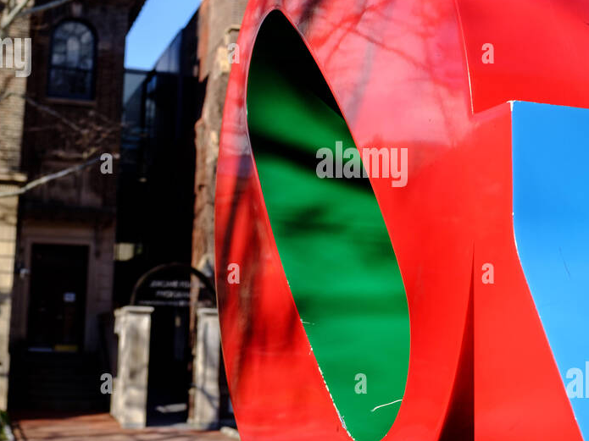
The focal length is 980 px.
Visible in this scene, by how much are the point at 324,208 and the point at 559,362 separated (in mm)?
2649

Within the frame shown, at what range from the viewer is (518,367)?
2.37m

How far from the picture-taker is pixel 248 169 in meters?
4.93

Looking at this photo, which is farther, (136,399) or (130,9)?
(130,9)

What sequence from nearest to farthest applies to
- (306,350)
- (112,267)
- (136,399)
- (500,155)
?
(500,155) → (306,350) → (136,399) → (112,267)

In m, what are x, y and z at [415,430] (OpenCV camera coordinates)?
(0.37, 0.64, 2.99)

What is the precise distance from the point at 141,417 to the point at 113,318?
14.4ft

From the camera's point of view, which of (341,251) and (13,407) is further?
(13,407)

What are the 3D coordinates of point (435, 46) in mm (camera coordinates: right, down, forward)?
(434, -537, 2996)

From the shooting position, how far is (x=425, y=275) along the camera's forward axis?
2.92 m

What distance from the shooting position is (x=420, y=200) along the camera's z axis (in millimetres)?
3015

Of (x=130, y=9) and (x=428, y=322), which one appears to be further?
(x=130, y=9)

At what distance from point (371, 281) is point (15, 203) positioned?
1782 centimetres

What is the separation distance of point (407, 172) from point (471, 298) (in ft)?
1.99

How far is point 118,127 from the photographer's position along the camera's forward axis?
2467 cm

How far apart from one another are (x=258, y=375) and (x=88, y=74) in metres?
22.8

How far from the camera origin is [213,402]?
20.7 m

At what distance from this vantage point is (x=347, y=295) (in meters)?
4.62

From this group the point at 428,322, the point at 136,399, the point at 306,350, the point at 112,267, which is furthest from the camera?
the point at 112,267

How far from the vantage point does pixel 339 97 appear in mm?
3732

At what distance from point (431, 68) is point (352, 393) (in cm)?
181

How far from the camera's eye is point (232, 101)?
518cm

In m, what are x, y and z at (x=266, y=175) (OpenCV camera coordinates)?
(-0.14, -0.22, 4.91)
